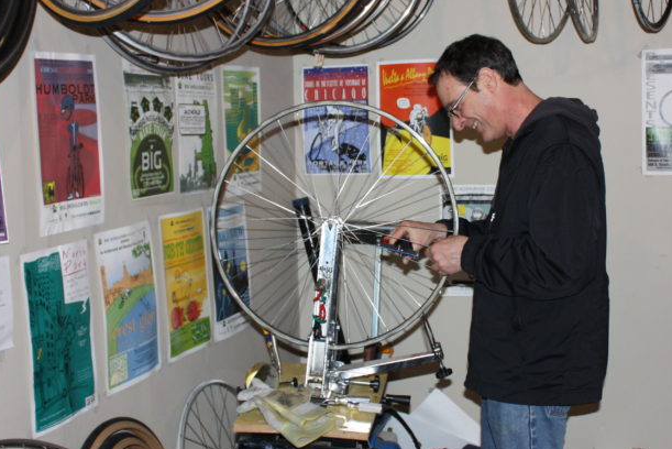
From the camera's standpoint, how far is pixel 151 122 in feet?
7.70

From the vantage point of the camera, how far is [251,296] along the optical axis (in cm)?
290

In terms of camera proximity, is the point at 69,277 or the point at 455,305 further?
the point at 455,305

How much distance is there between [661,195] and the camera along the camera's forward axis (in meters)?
2.87

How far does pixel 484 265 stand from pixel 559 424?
47 centimetres

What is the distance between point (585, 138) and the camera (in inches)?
74.2

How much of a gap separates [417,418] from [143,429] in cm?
125

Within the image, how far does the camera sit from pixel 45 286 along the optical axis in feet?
6.37

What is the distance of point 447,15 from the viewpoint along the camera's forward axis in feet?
9.94

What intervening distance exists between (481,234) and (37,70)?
1204 millimetres

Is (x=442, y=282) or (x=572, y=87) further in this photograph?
(x=572, y=87)

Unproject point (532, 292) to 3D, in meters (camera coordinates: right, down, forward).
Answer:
(0.48, 0.16, 1.86)

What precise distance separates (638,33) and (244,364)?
1929 mm

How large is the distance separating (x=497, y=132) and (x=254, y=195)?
111 cm

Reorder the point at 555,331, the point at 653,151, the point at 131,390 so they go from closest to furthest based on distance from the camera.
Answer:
1. the point at 555,331
2. the point at 131,390
3. the point at 653,151

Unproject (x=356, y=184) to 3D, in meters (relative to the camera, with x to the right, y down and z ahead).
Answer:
(0.09, -0.16, 3.21)

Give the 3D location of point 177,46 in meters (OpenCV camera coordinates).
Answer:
(-0.49, -0.56, 2.50)

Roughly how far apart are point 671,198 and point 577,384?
4.12 feet

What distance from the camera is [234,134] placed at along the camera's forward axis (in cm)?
282

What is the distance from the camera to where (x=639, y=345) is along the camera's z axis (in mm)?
2946

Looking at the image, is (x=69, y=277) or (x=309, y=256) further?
(x=309, y=256)

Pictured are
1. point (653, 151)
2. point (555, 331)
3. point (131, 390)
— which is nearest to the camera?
point (555, 331)

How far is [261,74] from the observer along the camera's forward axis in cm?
299
